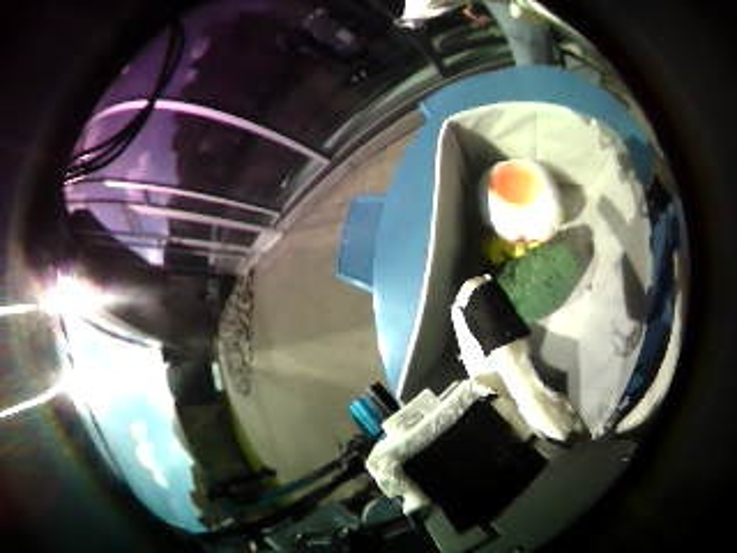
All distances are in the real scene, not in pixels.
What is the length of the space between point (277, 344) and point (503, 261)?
3085 millimetres

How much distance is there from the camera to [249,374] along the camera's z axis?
12.819 feet

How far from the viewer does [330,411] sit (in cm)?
162.0

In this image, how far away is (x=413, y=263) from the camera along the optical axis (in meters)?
0.34

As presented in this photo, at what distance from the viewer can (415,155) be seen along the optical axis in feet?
1.15

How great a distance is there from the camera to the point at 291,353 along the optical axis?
220.2 cm

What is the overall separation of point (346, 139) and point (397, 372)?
1.71 metres

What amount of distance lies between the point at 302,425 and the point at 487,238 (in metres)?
3.21

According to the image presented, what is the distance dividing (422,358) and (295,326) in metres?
2.25

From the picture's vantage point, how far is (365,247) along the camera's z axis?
2.811ft

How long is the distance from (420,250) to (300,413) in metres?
2.96

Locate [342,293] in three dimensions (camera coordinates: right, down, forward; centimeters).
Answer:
(-22.5, 19.5, 158.8)

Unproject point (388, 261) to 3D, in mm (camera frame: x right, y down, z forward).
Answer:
(48, -24, 383)

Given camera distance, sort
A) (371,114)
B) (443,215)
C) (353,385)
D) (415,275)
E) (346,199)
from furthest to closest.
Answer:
(346,199) → (353,385) → (371,114) → (415,275) → (443,215)

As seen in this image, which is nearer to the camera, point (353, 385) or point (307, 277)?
point (353, 385)

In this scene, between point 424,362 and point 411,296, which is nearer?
point 424,362

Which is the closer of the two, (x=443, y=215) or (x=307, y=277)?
(x=443, y=215)

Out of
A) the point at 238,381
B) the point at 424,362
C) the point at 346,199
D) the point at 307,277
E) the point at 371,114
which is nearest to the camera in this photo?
the point at 424,362

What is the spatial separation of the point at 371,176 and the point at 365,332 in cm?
135.3

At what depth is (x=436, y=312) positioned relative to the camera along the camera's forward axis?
0.20 m

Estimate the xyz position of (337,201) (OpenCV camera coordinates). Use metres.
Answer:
(-0.302, -0.739, 1.725)

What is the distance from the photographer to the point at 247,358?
377.9cm

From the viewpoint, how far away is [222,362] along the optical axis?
5.08 meters
